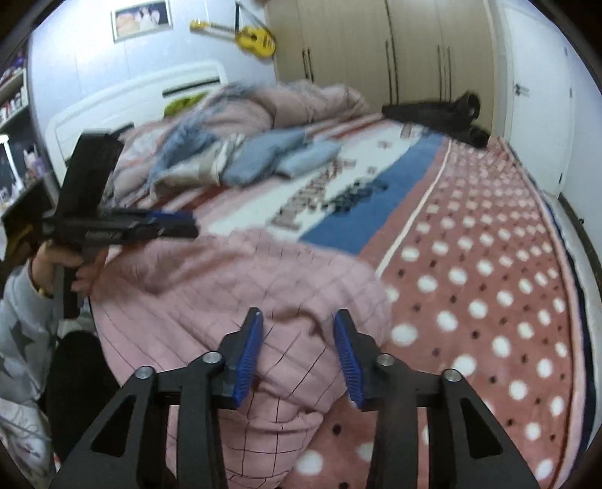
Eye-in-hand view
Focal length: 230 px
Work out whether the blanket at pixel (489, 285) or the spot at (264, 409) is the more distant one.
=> blanket at pixel (489, 285)
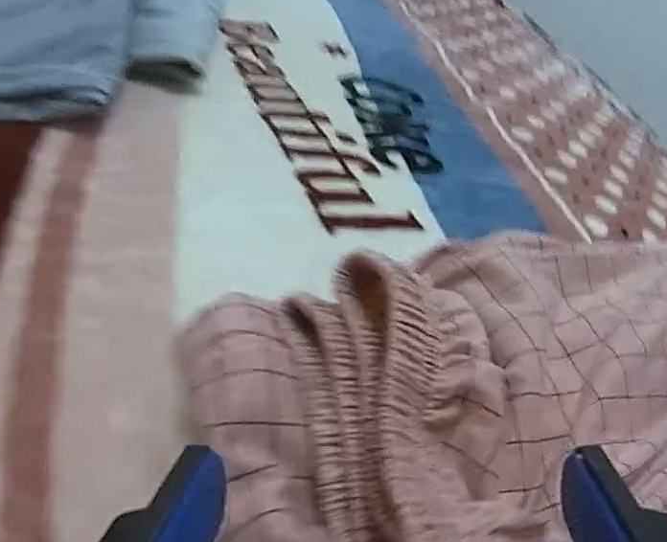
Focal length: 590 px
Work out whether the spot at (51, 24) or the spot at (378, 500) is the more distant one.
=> spot at (51, 24)
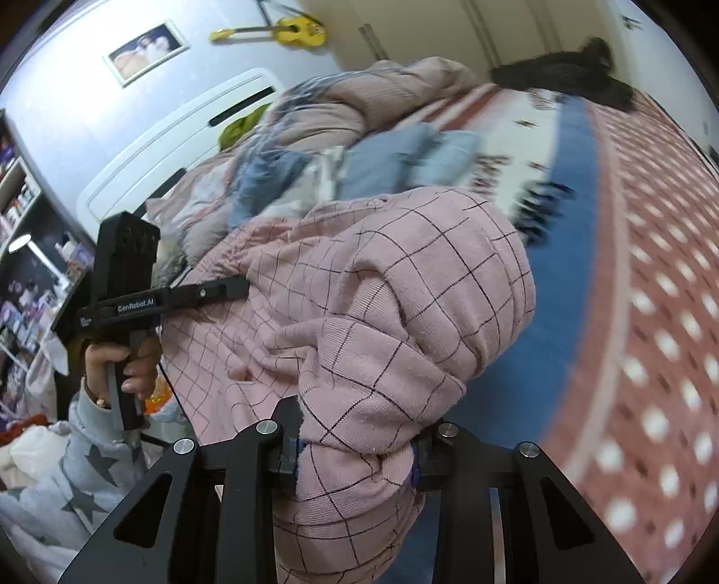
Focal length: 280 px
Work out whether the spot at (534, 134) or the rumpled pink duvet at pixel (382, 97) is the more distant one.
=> rumpled pink duvet at pixel (382, 97)
